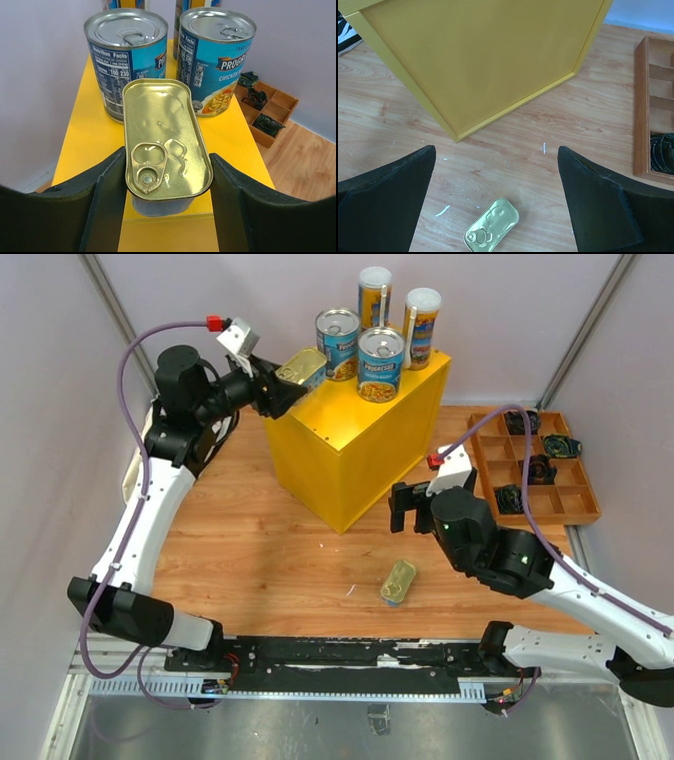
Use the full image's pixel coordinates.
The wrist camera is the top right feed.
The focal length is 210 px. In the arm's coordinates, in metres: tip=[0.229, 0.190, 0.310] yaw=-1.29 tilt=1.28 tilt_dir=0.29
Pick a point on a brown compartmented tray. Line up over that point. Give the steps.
Brown compartmented tray: pixel (641, 110)
Where the gripper would land: (507, 192)
Error right in the picture ≈ 0.297 m
Error up in the picture ≈ 0.168 m
Picture right, in the arm's axes = (cos(yaw), sin(yaw)) = (cos(-1.29), sin(-1.29)) = (0.277, -0.961)
Picture up, in the arm's axes = (-sin(yaw), cos(yaw)) = (0.961, 0.277)
Move = error right × picture right + error up × picture up = 0.297 × (0.277, -0.961) + 0.168 × (0.961, 0.277) = (0.244, -0.239) m
New position = tip + move = (0.229, 0.190) + (0.244, -0.239) = (0.473, -0.049) m
Length of the move = √(0.244² + (-0.239)²) = 0.342 m
Lined up before the move (within 0.02 m)? 0.342 ≥ 0.02, so no
